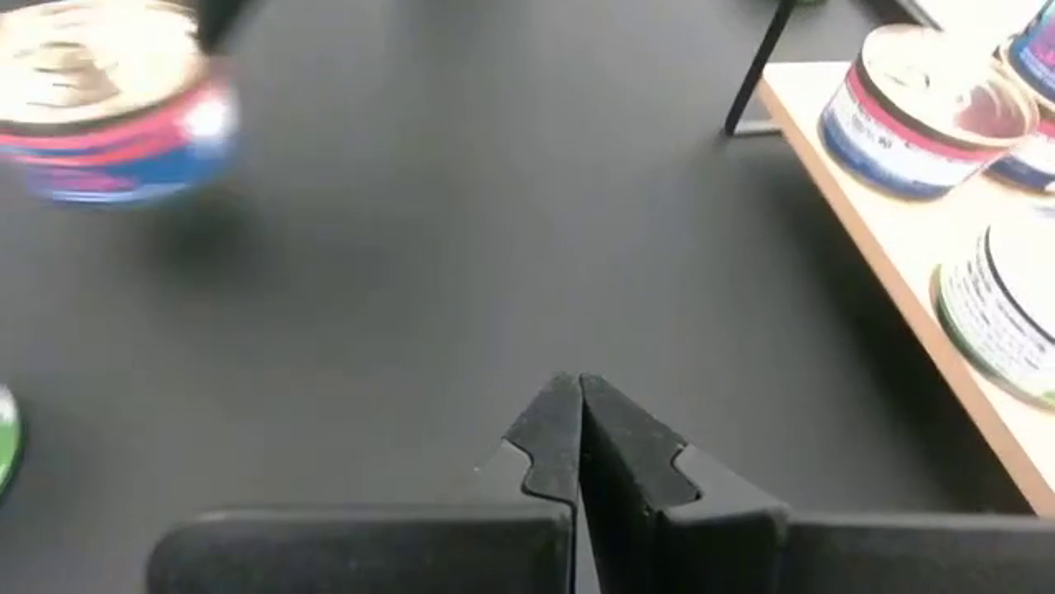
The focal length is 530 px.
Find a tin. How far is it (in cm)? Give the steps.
Position in the image: (994, 282)
Edge pixels: (994, 225), (994, 380)
Span in pixels = 380 - 225 = 155 px
Real span: about 6.5 cm
Distance from the camera = focal length * real span / span in pixels = 530 * 6.5 / 155 = 22.2 cm
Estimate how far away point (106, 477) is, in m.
0.19
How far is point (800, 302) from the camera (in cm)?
28.5
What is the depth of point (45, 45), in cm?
18.4
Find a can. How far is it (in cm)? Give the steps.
Position in the image: (928, 114)
Edge pixels: (847, 72), (993, 159)
Span in pixels = sqrt((993 - 847)^2 + (159 - 72)^2) = 170 px
Real span: about 7.6 cm
Distance from the camera = focal length * real span / span in pixels = 530 * 7.6 / 170 = 23.7 cm
